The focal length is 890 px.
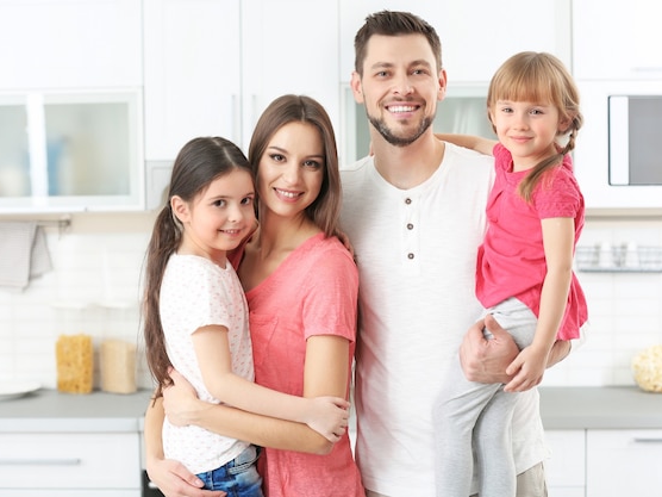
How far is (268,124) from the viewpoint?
1694 mm

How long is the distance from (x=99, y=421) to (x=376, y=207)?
156 centimetres

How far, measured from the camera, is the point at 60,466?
301cm

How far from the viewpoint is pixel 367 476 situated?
183cm

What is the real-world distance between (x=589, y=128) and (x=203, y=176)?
183 cm

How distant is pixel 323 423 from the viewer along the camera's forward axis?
156 cm

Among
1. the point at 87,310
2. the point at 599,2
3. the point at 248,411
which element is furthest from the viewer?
the point at 87,310

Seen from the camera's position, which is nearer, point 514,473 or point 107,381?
point 514,473

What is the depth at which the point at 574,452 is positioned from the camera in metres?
2.92

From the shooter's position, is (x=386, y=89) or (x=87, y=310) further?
(x=87, y=310)

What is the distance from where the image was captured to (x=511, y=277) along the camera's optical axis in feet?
5.56

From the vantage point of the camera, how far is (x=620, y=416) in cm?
290

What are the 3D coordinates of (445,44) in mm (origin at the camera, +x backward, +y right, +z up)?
(-3051, 396, 702)

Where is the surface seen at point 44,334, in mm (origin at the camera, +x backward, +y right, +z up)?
(-3625, -1164, -348)

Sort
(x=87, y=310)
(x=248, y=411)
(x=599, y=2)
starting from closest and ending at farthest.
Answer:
(x=248, y=411) → (x=599, y=2) → (x=87, y=310)

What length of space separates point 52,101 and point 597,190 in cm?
195

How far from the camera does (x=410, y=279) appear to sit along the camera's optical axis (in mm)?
1797

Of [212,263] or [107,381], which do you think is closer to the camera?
[212,263]

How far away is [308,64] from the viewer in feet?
10.1

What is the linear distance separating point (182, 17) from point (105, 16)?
0.91 feet

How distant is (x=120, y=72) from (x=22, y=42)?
37 cm

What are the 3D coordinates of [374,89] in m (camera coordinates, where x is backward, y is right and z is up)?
(-1.80, 0.09, 0.32)

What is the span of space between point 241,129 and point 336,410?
67.2 inches
